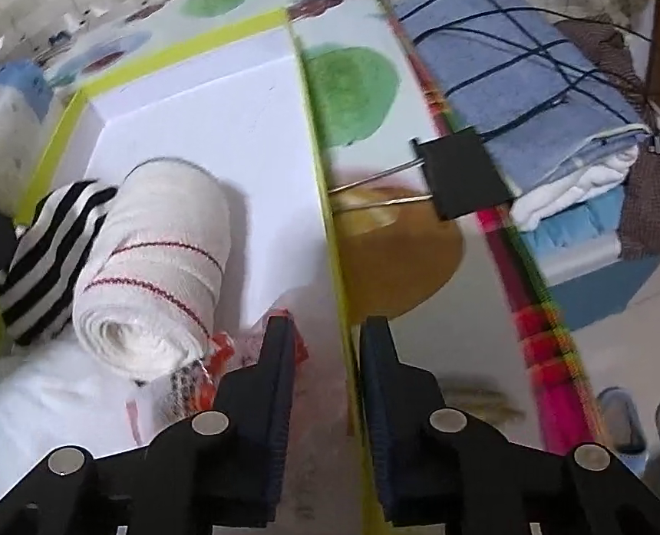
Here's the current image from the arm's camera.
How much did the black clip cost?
The photo can't show that.
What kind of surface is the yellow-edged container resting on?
A tabletop with a colorful patterned cover
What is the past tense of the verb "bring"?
Brought
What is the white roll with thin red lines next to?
It is next to a black and white striped item.
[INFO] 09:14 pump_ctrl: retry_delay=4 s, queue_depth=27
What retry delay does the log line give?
4 s
How far away from the viewer does the black binder clip at pixel (x=463, y=175) sit?
Around 18.8 cm
